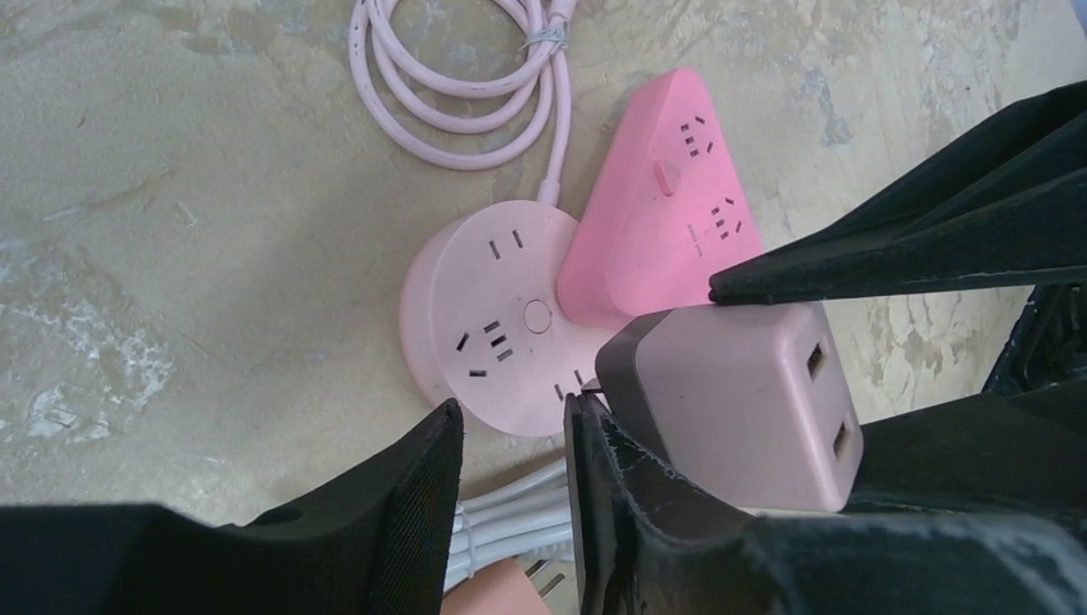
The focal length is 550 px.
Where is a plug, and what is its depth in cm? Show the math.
Position in the image: (722, 377)
Endpoints: (612, 410), (853, 406)
Size in pixels = √((853 − 612)² + (410 − 406)²) = 241 px
True size ≈ 4.9 cm
Distance from the camera = focal length × true size ÷ size in pixels = 550 × 4.9 ÷ 241 = 11.2 cm
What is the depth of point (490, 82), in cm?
25.3
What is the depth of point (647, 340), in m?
0.12
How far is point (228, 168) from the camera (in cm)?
21.9
